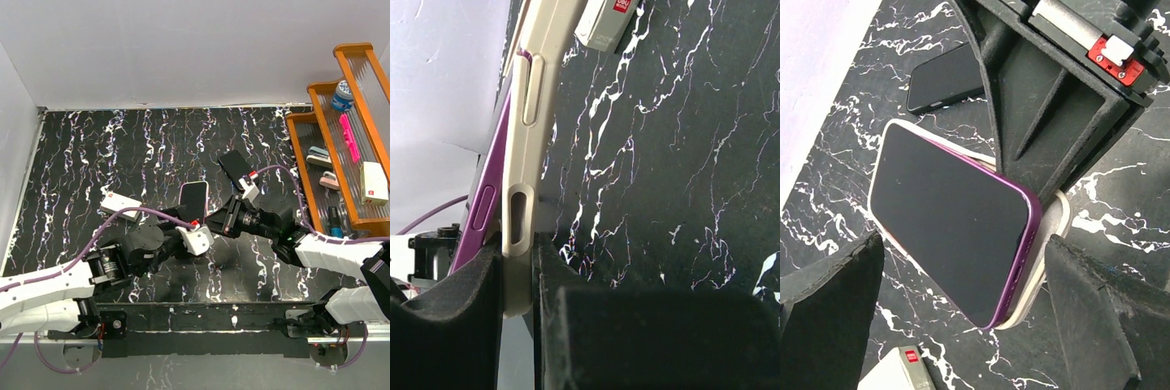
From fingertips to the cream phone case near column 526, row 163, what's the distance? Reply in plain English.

The cream phone case near column 526, row 163 lies roughly 2.0 in from the fingertips.

